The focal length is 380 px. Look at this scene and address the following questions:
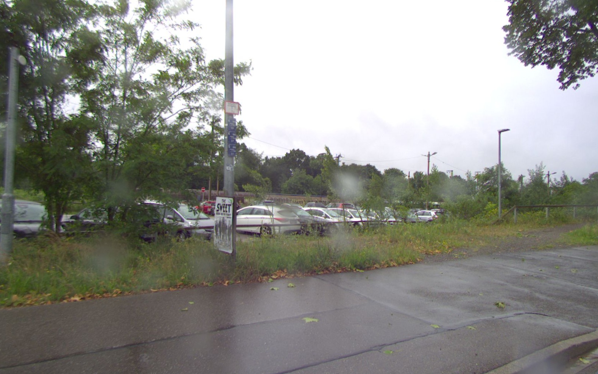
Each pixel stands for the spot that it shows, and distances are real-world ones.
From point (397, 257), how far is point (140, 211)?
5.52 metres

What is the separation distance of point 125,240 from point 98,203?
1.54m

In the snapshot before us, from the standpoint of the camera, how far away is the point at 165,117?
366 inches

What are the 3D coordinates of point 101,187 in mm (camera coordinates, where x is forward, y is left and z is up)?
(8426, 4451, -18)

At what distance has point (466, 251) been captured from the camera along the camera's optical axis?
364 inches

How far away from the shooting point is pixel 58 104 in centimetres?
880

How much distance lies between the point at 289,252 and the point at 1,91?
6.45 m

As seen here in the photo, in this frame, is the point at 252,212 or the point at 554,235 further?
the point at 252,212

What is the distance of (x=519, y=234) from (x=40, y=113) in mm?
14828

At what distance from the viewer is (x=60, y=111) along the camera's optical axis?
8.90 meters

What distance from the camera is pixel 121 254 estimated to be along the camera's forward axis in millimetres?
6555

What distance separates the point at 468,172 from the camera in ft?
95.0

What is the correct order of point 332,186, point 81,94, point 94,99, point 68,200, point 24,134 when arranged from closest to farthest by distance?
point 81,94, point 24,134, point 68,200, point 94,99, point 332,186

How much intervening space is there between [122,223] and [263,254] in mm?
3146

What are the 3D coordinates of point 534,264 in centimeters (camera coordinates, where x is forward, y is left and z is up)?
(800, -501, -158)

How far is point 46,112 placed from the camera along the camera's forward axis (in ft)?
29.4

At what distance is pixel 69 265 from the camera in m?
5.87

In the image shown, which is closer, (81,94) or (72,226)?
(81,94)

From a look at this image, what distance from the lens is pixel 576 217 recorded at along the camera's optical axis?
69.8 ft

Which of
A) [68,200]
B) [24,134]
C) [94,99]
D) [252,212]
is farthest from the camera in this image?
[252,212]

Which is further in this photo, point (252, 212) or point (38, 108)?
point (252, 212)

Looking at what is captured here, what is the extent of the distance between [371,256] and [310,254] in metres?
1.28

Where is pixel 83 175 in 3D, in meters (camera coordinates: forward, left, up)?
(8.87, 5.12, 0.25)
